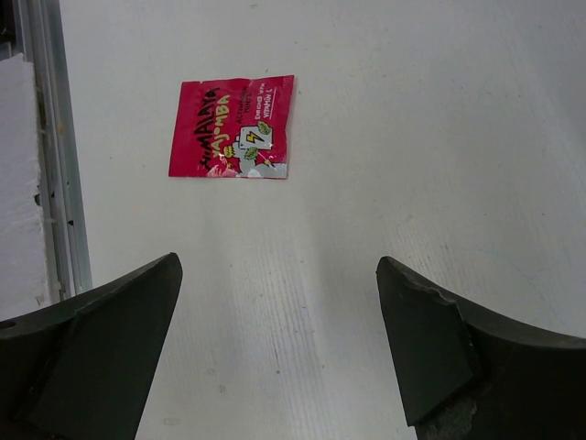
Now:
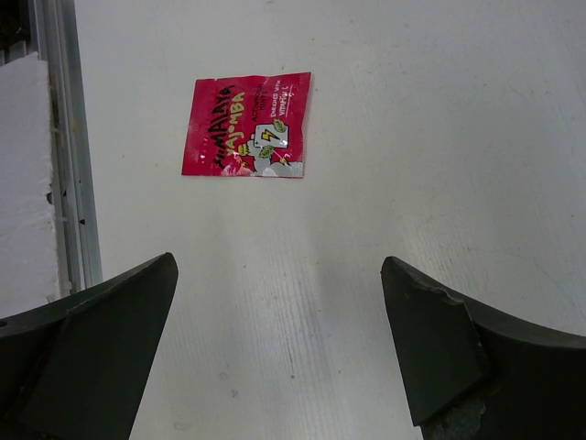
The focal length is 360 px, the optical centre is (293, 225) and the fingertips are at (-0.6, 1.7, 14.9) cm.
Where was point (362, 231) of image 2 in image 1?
[344, 230]
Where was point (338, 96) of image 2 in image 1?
[320, 99]
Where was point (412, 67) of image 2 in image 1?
[392, 70]
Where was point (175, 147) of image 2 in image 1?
[162, 148]
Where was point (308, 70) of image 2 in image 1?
[291, 73]
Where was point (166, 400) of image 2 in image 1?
[155, 396]
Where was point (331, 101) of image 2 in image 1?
[314, 103]
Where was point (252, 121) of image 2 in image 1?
[237, 123]
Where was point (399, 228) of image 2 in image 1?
[380, 227]
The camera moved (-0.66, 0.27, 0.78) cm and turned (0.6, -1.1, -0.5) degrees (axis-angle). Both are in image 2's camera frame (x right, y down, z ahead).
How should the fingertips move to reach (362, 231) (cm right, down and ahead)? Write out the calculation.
Same point in image 1: (344, 230)
Lens distortion: small
Corrected for the turn = (344, 230) rotated by (-0.6, 1.1, 0.5) degrees = (351, 234)
Parallax in x = 351 - 362 = -11 px
Pixels from centre = 351 - 293 = 58 px
Depth = (focal length * move right - pixels from centre * move ahead) / parallax = (360 * (-0.66) - 58 * 0.78) / (-11) = (-237.6 - 45.24) / (-11) = -282.84 / (-11) = 25.7 cm
Right of the camera = (x - centre x) * depth / focal length = (362 - 293) * 25.7 / 360 = 4.9 cm
Down from the camera = (y - centre y) * depth / focal length = (231 - 225) * 25.7 / 360 = 0.4 cm
From the fingertips = (right, down, depth) - fingertips = (4.9, 0.4, 25.7) - (-0.6, 1.7, 14.9) = (5.5, -1.3, 10.8) cm
Is that point where the fingertips would close? no
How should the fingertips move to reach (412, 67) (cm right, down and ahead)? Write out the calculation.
Same point in image 1: (392, 70)
Lens distortion: small
Corrected for the turn = (392, 70) rotated by (-0.6, 1.1, 0.5) degrees = (400, 75)
Parallax in x = 400 - 412 = -12 px
Pixels from centre = 400 - 293 = 107 px
Depth = (focal length * move right - pixels from centre * move ahead) / parallax = (360 * (-0.66) - 107 * 0.78) / (-12) = (-237.6 - 83.46) / (-12) = -321.06 / (-12) = 26.8 cm
Right of the camera ~ 9.0 cm
Down from the camera ~ -11.9 cm
From the fingertips = (right, down, depth) - fingertips = (9.0, -11.9, 26.8) - (-0.6, 1.7, 14.9) = (9.6, -13.6, 11.9) cm
Is that point where the fingertips would close? no
